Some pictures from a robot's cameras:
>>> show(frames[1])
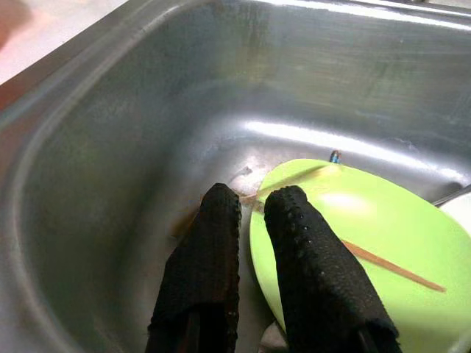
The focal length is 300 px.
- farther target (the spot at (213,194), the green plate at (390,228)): the green plate at (390,228)
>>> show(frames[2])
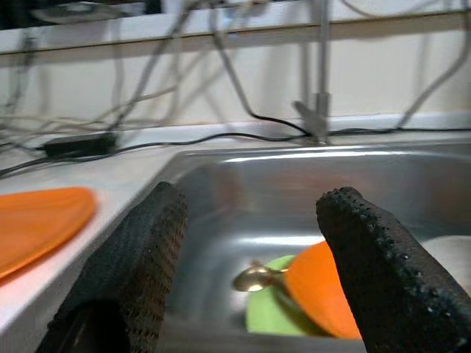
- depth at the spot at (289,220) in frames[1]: 7.9cm
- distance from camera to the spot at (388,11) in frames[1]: 30.7cm
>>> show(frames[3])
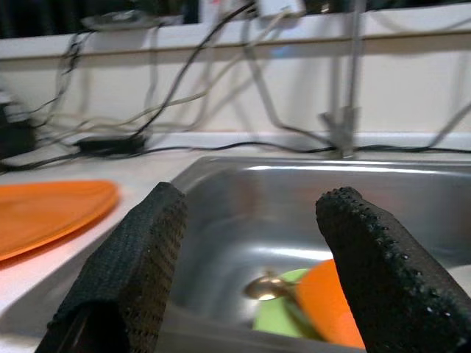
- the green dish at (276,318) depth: 39.8cm
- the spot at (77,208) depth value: 33.5cm
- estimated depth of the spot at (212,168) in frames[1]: 35.5cm
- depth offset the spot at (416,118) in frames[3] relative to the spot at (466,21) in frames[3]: 8.2cm
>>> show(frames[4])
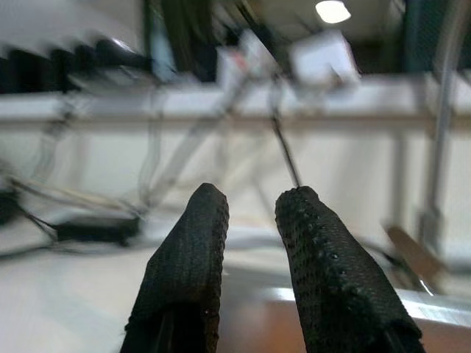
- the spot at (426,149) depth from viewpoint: 37.3cm
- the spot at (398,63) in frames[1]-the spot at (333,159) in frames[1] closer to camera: the spot at (398,63) in frames[1]
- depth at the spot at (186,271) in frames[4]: 6.1cm
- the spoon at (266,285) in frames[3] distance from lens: 44.3cm
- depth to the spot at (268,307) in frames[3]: 41.5cm
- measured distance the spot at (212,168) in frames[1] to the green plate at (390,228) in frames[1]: 20.4cm
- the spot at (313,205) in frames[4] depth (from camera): 8.2cm
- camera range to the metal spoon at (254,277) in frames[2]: 44.8cm
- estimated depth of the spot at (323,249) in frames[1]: 6.7cm
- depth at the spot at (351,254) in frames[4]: 6.4cm
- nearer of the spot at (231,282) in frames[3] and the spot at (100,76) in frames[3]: the spot at (231,282) in frames[3]
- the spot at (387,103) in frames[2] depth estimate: 56.1cm
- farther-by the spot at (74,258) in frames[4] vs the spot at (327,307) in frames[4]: 36.2cm
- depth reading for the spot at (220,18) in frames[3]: 53.4cm
